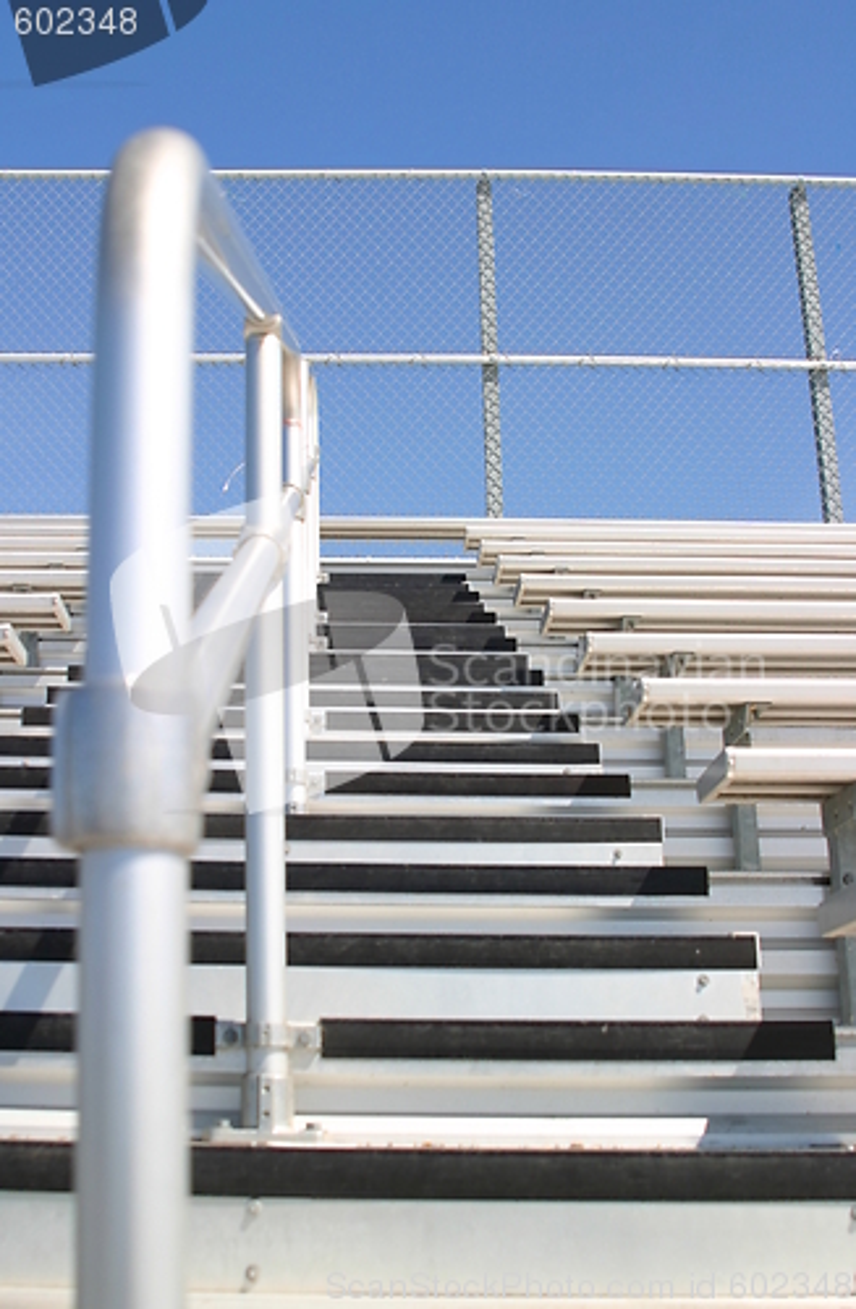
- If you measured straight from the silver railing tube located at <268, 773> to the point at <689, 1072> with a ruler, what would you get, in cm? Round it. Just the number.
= 70
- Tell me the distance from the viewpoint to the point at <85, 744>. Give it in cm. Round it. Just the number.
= 208
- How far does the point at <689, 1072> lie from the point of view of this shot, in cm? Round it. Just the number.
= 285
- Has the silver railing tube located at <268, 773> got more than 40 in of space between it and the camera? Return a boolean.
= True
